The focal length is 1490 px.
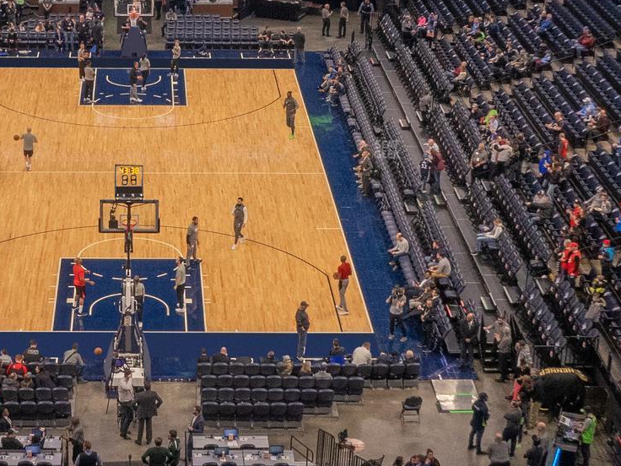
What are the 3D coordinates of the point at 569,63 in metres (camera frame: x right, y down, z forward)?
(6.71, -4.42, 39.55)

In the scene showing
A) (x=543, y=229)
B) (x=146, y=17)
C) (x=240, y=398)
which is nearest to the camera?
(x=240, y=398)

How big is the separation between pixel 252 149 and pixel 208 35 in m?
9.03

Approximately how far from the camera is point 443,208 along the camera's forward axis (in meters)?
34.5

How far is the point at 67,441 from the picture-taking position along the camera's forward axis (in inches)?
982

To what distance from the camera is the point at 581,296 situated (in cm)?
2869

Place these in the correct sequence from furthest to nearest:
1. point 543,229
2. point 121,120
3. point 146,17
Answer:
1. point 146,17
2. point 121,120
3. point 543,229

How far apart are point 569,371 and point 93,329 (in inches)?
368

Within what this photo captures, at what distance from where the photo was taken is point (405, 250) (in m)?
32.3

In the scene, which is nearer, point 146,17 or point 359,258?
point 359,258

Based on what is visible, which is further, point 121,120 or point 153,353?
point 121,120

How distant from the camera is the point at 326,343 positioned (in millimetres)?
29539

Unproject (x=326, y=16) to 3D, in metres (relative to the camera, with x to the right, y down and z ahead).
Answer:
(0.51, -6.88, 47.43)

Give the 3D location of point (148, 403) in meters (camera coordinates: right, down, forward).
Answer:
(-2.78, 2.92, 25.42)

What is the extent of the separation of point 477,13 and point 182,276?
1715 cm

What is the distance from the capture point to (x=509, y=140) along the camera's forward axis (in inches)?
1411

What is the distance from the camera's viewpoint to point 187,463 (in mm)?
24702

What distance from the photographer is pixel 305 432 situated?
2633 centimetres

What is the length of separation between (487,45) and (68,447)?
20.9 meters

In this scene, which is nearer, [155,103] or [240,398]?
[240,398]

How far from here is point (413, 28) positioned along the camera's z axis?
1768 inches

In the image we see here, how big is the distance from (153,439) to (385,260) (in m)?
9.49

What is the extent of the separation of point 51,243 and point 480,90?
507 inches
